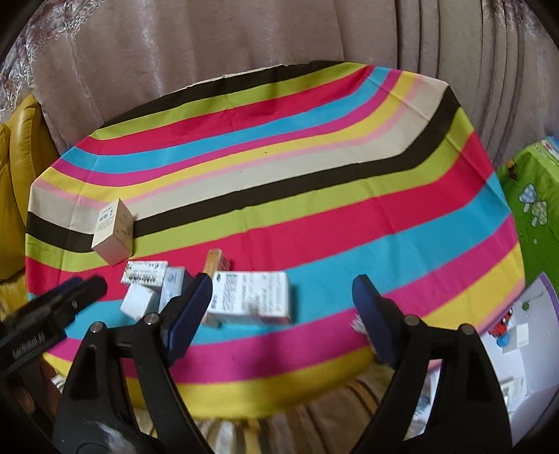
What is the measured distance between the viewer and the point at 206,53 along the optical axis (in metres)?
0.383

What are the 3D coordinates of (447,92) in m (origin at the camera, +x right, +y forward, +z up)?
(0.278, 0.234, 0.210)

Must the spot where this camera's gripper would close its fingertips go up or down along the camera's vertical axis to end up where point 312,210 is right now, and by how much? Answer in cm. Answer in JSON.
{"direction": "up", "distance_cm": 4.6}

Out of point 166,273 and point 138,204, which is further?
point 138,204

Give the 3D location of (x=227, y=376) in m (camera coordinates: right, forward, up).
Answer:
(-0.051, 0.151, -0.145)

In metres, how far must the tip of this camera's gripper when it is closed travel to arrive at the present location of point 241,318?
0.070

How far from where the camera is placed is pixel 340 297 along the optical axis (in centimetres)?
19.3

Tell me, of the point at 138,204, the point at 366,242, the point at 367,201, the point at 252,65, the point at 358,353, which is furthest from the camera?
the point at 252,65

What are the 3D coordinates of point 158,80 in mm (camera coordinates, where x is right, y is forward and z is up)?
(-318, 399, 350)

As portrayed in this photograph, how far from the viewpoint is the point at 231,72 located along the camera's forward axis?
44.3cm

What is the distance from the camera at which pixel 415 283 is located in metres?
0.187

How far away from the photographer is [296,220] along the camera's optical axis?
0.883 ft

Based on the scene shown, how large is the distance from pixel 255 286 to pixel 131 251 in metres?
0.221

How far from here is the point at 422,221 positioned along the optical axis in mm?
239

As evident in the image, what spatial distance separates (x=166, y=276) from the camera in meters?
0.195

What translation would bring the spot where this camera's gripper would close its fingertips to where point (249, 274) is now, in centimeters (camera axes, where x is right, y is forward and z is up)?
(-3.0, 5.0, -1.3)

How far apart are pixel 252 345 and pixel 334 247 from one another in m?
0.135

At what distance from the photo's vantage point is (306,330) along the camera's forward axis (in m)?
0.176

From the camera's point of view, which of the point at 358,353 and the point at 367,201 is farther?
the point at 367,201

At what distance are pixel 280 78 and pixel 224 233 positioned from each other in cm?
42.0

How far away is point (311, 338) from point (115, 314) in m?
0.247

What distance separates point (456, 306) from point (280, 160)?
345mm

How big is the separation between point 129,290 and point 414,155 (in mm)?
471

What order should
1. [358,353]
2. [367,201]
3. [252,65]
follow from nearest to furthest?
[358,353] < [367,201] < [252,65]

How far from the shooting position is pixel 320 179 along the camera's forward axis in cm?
31.8

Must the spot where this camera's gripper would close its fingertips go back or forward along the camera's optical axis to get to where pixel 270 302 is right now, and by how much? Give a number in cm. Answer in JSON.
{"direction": "forward", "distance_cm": 3.2}

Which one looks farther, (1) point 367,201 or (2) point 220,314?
(1) point 367,201
